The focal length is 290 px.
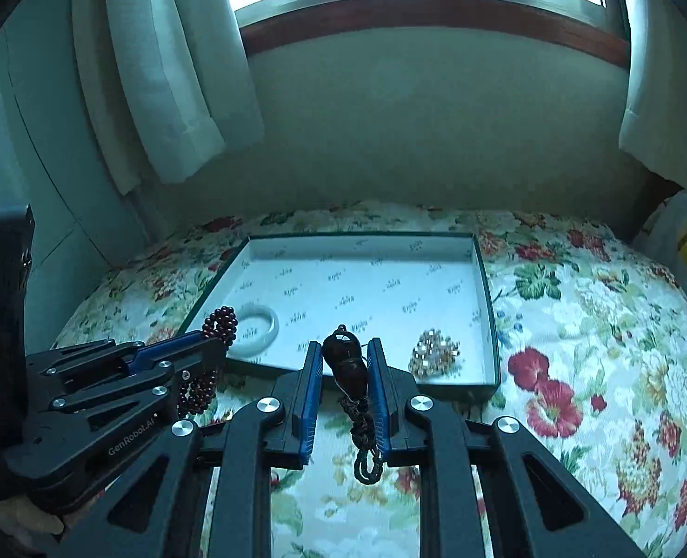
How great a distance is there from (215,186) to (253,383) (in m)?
0.542

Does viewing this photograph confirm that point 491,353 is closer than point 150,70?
Yes

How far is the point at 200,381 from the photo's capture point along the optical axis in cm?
15.2

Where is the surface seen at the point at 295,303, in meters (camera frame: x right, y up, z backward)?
(-0.058, -0.030, -0.343)

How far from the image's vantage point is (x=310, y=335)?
301 mm

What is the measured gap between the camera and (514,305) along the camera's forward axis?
0.283m

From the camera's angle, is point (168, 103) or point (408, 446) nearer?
point (408, 446)

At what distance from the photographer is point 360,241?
0.383m

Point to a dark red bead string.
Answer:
(221, 326)

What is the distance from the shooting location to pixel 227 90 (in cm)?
39.5

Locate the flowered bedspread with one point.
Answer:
(598,387)

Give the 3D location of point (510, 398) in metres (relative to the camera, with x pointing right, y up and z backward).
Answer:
(0.148, -0.106, -0.206)

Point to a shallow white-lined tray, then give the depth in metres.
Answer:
[482,294], 0.280 metres

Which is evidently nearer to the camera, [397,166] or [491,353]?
[491,353]

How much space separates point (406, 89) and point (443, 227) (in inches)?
10.46

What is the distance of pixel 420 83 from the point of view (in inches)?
16.24

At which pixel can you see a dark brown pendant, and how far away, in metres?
[347,363], 0.116 metres

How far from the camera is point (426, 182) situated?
53.3 cm

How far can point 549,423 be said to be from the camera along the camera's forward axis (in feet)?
0.577

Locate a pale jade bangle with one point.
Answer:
(263, 328)

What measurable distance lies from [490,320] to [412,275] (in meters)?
0.127

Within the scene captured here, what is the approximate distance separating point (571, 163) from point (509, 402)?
0.525m
